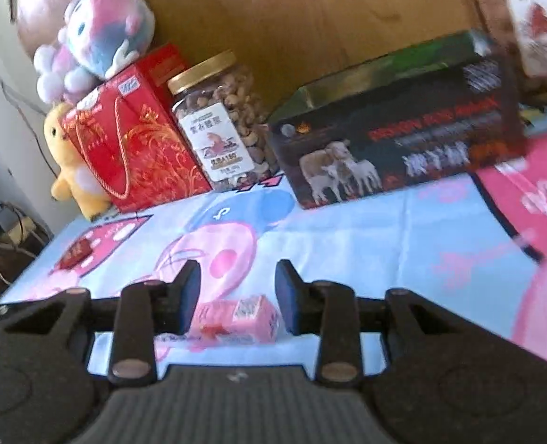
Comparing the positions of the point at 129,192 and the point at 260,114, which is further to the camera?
the point at 129,192

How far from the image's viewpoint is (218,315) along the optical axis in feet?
0.668

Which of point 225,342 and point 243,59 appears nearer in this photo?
point 225,342

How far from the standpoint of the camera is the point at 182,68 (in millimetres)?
429

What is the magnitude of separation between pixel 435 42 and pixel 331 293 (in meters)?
0.300

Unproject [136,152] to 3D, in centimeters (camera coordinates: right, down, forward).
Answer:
(-18.5, -9.2, 44.5)

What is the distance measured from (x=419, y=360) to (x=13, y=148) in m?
0.873

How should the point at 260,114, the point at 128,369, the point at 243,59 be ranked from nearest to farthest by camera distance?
the point at 128,369 → the point at 260,114 → the point at 243,59

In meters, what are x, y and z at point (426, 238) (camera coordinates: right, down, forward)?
(0.094, 0.012, 0.202)

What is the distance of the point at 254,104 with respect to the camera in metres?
0.386

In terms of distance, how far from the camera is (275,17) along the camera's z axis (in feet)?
1.308

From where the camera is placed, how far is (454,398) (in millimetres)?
49

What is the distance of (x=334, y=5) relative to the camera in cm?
36.7

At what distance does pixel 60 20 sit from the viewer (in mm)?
477

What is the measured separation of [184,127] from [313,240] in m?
0.219

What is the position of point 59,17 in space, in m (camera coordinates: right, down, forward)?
(-0.385, -0.369, 0.475)

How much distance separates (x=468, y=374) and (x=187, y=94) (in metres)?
0.376

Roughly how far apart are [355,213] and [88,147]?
40.9cm

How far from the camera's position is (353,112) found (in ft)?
0.770

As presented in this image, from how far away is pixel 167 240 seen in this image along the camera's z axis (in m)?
0.372

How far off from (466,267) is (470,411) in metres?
0.143

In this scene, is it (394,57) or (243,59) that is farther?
(243,59)

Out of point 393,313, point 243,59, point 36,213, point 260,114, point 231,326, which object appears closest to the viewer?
point 393,313
